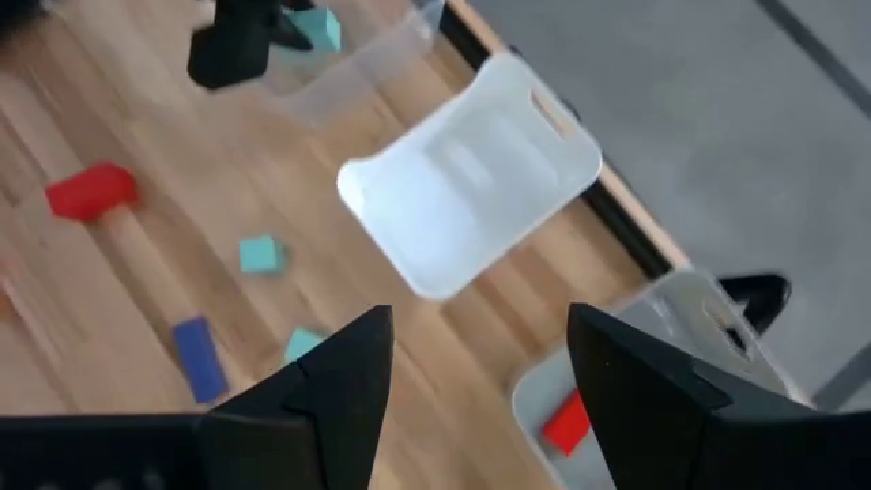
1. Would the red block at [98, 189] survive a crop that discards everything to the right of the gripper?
yes
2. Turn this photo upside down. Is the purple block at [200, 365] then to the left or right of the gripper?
right
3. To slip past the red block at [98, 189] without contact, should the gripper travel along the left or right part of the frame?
right
